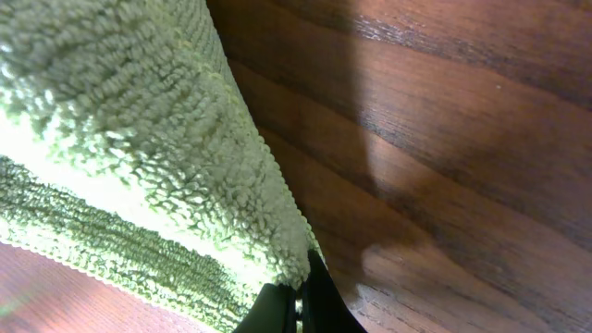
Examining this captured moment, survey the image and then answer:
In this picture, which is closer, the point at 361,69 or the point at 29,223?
the point at 361,69

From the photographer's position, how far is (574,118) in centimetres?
6.2

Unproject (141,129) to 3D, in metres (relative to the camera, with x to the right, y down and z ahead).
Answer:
(-0.034, -0.008, 0.068)

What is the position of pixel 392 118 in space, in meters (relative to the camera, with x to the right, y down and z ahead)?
(0.025, -0.012, 0.076)

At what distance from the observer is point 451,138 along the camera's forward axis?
72 millimetres

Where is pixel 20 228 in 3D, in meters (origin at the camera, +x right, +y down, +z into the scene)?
(-0.113, 0.026, 0.123)

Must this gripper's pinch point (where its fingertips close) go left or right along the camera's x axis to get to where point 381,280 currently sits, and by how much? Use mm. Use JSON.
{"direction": "right", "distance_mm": 27}

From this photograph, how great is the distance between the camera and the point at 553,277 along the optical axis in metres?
0.073

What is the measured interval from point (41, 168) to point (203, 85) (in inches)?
1.65

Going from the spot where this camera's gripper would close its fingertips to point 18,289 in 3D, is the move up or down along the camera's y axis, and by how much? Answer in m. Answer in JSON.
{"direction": "down", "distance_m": 0.052}

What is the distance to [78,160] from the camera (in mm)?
66

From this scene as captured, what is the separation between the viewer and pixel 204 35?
0.264ft

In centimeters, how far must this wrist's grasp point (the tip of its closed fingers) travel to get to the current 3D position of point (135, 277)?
7.2

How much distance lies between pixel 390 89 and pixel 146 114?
5.8cm

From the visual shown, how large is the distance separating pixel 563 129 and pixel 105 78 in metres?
0.099

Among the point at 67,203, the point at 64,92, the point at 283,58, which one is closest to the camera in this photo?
the point at 64,92

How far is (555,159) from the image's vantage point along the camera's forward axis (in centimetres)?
6.5

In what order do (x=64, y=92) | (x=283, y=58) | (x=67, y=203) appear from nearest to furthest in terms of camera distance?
1. (x=64, y=92)
2. (x=283, y=58)
3. (x=67, y=203)

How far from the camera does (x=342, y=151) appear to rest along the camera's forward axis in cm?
8.4

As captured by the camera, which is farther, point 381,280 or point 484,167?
point 381,280

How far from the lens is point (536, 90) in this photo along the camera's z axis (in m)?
0.063

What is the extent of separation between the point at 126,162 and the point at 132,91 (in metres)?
0.016

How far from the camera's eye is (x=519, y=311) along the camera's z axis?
0.257ft

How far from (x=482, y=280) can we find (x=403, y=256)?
20mm

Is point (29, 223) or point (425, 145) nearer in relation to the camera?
point (425, 145)

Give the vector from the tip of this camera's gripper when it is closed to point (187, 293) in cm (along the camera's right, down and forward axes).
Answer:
(-4.3, 1.7, 2.6)
